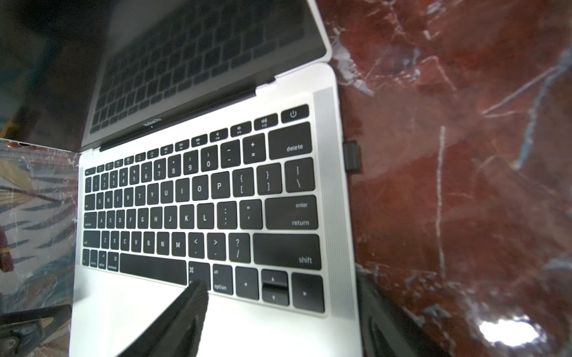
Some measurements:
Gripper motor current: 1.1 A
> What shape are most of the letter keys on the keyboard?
They are squares with slightly rounded corners.
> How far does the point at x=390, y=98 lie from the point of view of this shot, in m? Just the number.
0.099
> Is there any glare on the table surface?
Yes, there is a bright reflection near the bottom right corner of the photo.
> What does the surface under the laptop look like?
It is a glossy reddish-brown, marble-like surface with pale streaks.
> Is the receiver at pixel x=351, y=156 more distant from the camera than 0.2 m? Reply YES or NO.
NO
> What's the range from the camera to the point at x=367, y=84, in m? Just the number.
0.104
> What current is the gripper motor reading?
1.1 A
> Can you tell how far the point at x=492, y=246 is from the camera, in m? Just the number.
0.078
